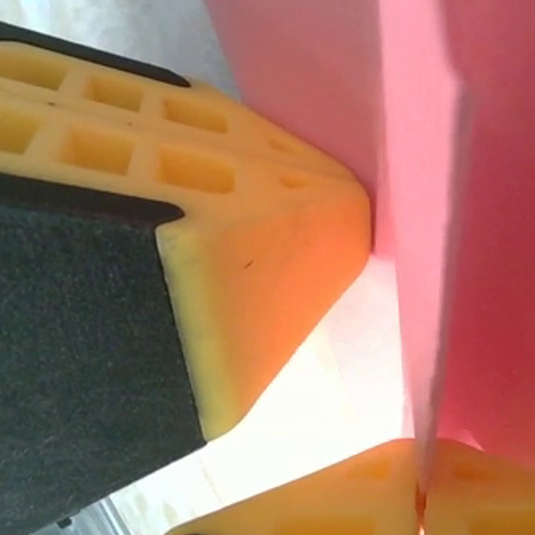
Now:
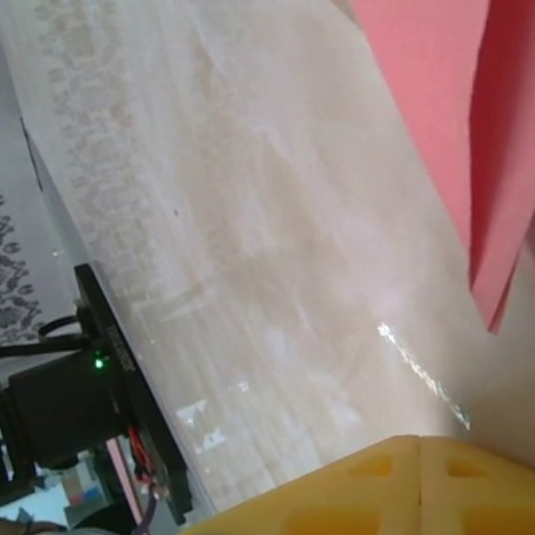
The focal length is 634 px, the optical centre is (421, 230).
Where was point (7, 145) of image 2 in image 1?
out of view
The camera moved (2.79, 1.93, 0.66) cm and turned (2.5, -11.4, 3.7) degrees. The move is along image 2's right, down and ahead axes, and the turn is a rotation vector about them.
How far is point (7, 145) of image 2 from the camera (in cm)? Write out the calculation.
In image 1: out of view, so can't triangulate
Depth by eye ~ 57.0 cm
